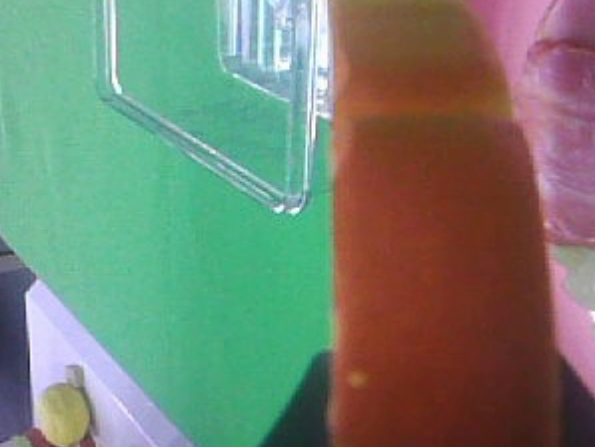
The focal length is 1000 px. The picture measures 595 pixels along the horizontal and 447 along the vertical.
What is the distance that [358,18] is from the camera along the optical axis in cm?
10.8

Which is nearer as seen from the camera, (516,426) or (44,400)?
(516,426)

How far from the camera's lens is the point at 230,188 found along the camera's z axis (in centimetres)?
43.0

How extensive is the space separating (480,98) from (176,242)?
0.401 m

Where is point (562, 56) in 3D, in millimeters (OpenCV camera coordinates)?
(60, -38, 220)

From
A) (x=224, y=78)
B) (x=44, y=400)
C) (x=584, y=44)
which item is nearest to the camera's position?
(x=584, y=44)

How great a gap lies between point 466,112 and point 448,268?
0.055 feet

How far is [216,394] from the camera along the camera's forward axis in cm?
48.5

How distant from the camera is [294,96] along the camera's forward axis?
0.283 m

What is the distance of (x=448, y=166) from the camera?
84 millimetres

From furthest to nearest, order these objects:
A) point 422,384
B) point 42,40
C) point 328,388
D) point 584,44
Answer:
1. point 42,40
2. point 584,44
3. point 328,388
4. point 422,384

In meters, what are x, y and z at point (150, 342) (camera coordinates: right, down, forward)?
(-0.075, 0.061, 0.536)

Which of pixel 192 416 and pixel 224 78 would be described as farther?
pixel 192 416

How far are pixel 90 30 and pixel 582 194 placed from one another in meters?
0.350

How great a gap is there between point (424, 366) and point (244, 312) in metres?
0.368

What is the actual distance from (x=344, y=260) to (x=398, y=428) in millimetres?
14

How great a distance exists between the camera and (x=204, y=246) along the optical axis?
462mm

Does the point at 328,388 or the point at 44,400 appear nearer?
the point at 328,388

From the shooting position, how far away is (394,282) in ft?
0.264

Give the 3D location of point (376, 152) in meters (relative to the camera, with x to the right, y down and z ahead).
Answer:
(0.007, -0.006, 0.085)

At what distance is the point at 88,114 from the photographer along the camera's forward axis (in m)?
0.541

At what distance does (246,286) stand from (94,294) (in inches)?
6.99

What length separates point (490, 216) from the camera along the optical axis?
82 millimetres
